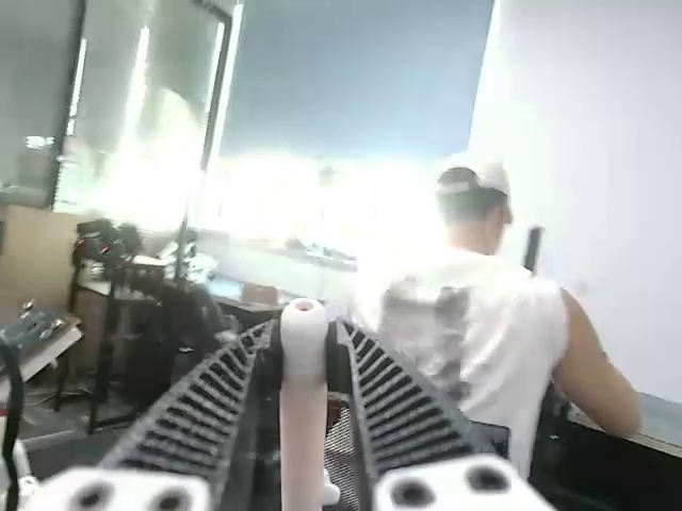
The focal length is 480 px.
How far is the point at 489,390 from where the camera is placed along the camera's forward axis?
736mm

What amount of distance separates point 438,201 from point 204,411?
2.722 feet

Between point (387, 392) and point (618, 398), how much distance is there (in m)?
0.834

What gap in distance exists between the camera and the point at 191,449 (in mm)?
82

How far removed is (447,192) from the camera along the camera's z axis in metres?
0.874

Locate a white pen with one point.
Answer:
(304, 389)

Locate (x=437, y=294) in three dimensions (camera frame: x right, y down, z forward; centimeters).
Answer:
(14.5, 6.4, 79.8)

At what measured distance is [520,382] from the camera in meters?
0.741

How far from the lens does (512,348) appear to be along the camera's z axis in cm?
73.8

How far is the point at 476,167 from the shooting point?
2.812ft

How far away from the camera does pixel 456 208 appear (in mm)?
867

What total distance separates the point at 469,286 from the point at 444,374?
0.146 meters

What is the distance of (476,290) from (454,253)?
78mm

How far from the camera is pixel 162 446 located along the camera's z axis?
81mm

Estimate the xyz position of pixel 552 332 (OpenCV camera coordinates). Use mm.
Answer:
(312, 119, 745)
